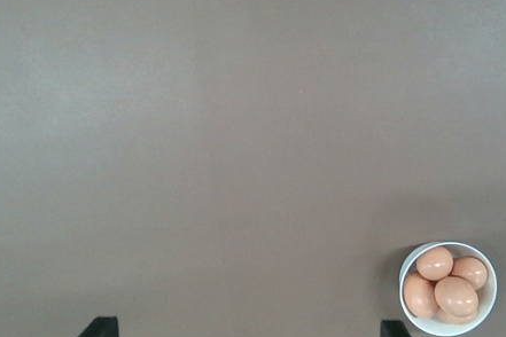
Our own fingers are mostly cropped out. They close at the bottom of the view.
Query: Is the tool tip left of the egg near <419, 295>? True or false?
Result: true
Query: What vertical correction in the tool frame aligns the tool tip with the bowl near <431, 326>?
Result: 17.6 cm down
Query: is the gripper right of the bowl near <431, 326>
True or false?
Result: false
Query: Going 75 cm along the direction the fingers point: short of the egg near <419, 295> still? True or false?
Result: false
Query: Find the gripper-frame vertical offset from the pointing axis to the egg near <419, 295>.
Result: 13.6 cm down
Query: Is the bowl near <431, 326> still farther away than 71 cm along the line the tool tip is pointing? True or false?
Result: false
